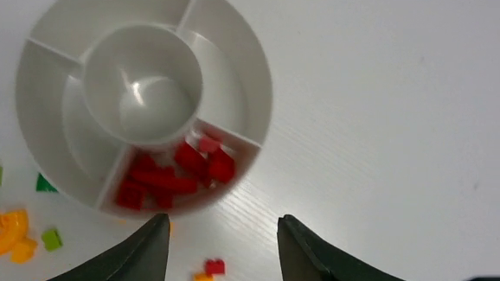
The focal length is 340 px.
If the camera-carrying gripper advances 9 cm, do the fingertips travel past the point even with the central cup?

No.

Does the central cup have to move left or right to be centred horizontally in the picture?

Right.

